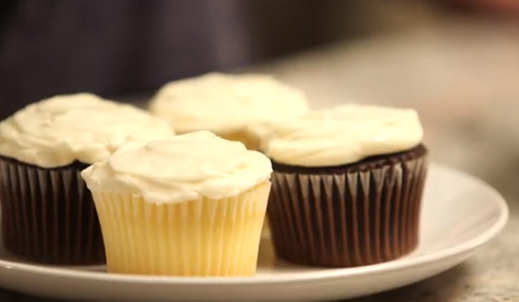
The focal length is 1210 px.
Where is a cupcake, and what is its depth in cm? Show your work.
Pixel: (182, 205)
Endpoints: (96, 207), (265, 204)
Apparent size = √((265 − 96)² + (207 − 204)²) = 169 px
True size ≈ 6.3 cm
Distance = focal length × true size / apparent size = 1210 × 6.3 / 169 = 45.1 cm
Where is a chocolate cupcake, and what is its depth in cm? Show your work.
Pixel: (346, 185)
Endpoints: (287, 260), (406, 110)
Apparent size = √((406 − 287)² + (260 − 110)²) = 191 px
True size ≈ 7.8 cm
Distance = focal length × true size / apparent size = 1210 × 7.8 / 191 = 49.4 cm
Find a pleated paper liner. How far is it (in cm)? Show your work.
Pixel: (183, 234)
Endpoints: (103, 235), (260, 232)
Apparent size = √((260 − 103)² + (235 − 232)²) = 157 px
True size ≈ 5.8 cm
Distance = focal length × true size / apparent size = 1210 × 5.8 / 157 = 44.7 cm
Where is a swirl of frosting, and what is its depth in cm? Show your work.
Pixel: (180, 169)
Endpoints: (81, 174), (271, 165)
Apparent size = √((271 − 81)² + (174 − 165)²) = 190 px
True size ≈ 7.0 cm
Distance = focal length × true size / apparent size = 1210 × 7.0 / 190 = 44.6 cm
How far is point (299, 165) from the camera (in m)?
0.488
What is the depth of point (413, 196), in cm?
50.7
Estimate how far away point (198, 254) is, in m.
0.449
